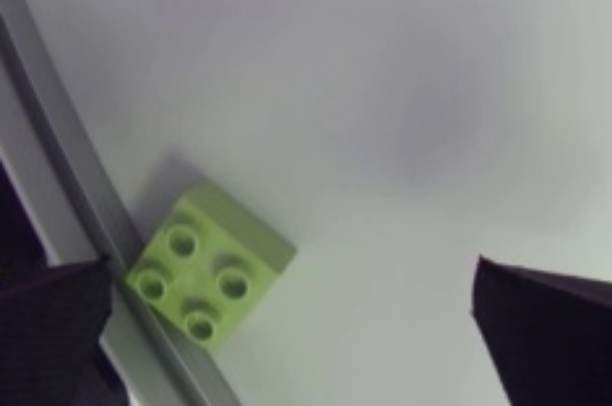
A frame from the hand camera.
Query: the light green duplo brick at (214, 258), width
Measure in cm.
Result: 3.0
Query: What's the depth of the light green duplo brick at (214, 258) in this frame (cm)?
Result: 14.2
